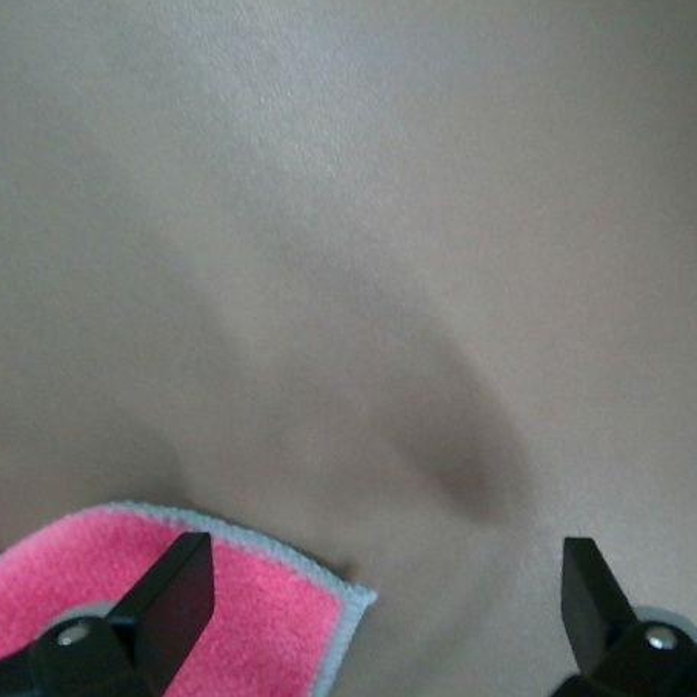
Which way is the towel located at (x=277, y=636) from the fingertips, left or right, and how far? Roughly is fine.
3 centimeters left, approximately.

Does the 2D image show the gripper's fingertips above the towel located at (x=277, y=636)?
Yes.

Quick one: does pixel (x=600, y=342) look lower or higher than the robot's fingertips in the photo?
In the photo, pixel (x=600, y=342) appears higher than the robot's fingertips.

